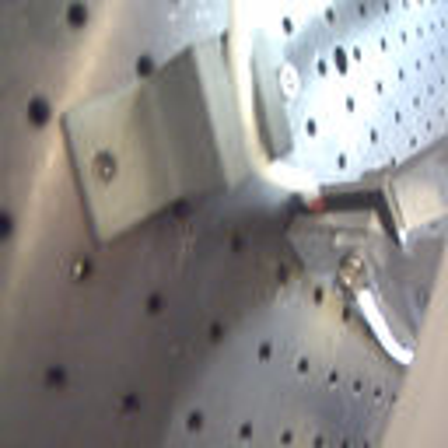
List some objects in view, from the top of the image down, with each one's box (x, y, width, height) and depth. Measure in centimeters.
1. gray metal bracket: [63, 42, 185, 200], 10.2 cm
2. metal screw: [280, 63, 21, 39], 13.5 cm
3. metal screw: [94, 150, 22, 32], 10.4 cm

